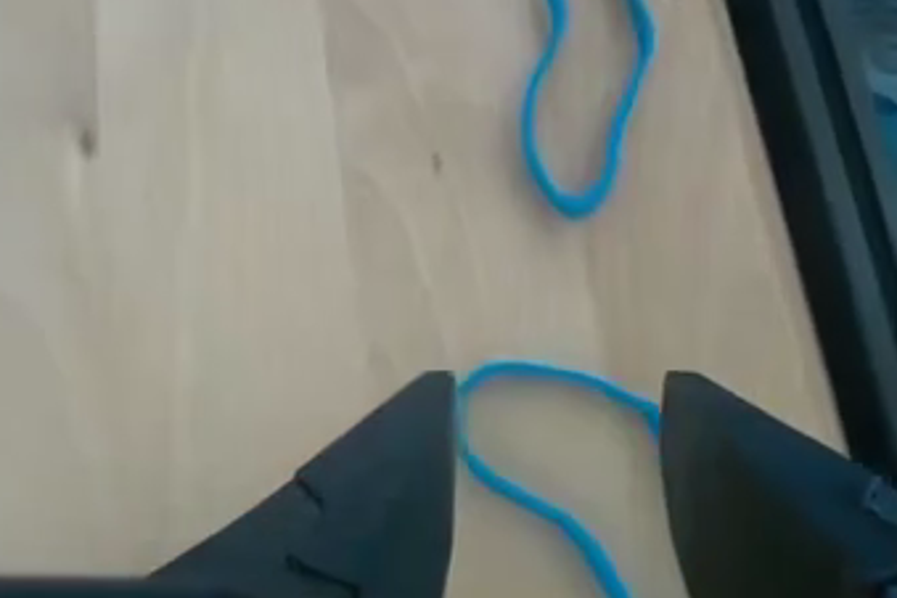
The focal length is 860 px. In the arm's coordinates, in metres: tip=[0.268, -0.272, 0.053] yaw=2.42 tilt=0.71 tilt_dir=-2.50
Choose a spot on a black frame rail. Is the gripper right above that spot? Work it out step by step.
Black frame rail: pixel (784, 93)
Spot straight below the gripper: (477, 463)
Gap right in the picture ≈ 0.071 m
Gap up in the picture ≈ 0.084 m
Picture right, in the arm's axes = (cos(yaw), sin(yaw)) = (cos(2.42), sin(2.42)) = (-0.751, 0.661)
Picture up, in the arm's axes = (-sin(yaw), cos(yaw)) = (-0.661, -0.751)
Move = gap right × picture right + gap up × picture up = 0.071 × (-0.751, 0.661) + 0.084 × (-0.661, -0.751) = (-0.109, -0.016) m
Target = tip + move = (0.268, -0.272) + (-0.109, -0.016) = (0.159, -0.288) m
Length of the move = √((-0.109)² + (-0.016)²) = 0.110 m
Lined up (within 0.02 m)? 0.110 ≥ 0.02, so no
